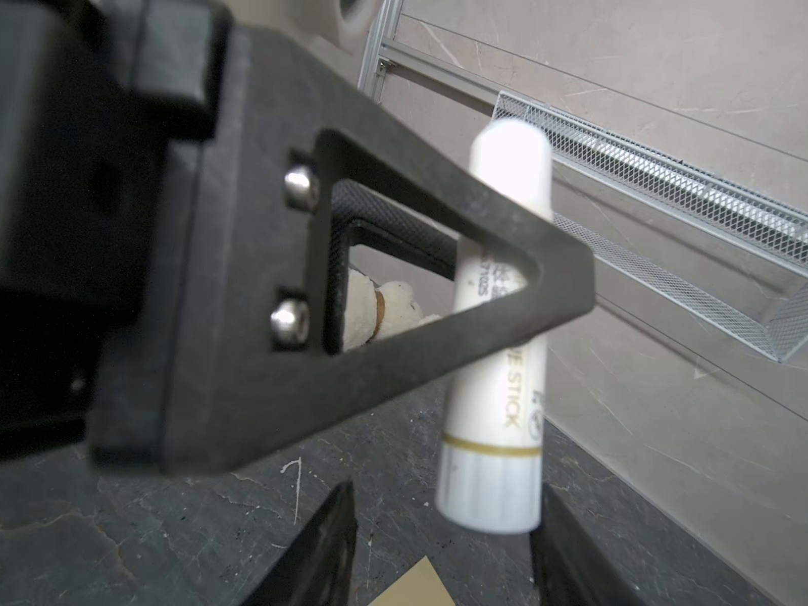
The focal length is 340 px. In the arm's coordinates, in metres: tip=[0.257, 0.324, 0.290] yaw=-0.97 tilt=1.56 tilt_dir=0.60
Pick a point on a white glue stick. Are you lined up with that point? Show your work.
White glue stick: at (497, 367)
Going straight down, the gripper lands at: (440, 497)
Offset right in the picture ~ -0.003 m
Offset up in the picture ~ 0.001 m
Picture right, in the arm's axes = (cos(yaw), sin(yaw)) = (cos(-0.97), sin(-0.97)) = (0.565, -0.825)
Picture up, in the arm's axes = (-sin(yaw), cos(yaw)) = (0.825, 0.565)
Move = offset right * picture right + offset up * picture up = -0.003 * (0.565, -0.825) + 0.001 * (0.825, 0.565) = (-0.001, 0.003) m
New position = tip + move = (0.257, 0.324) + (-0.001, 0.003) = (0.256, 0.327) m
Distance to move = sqrt((-0.001)**2 + 0.003**2) = 0.003 m
Lined up (within 0.02 m)? 0.003 < 0.02, so yes
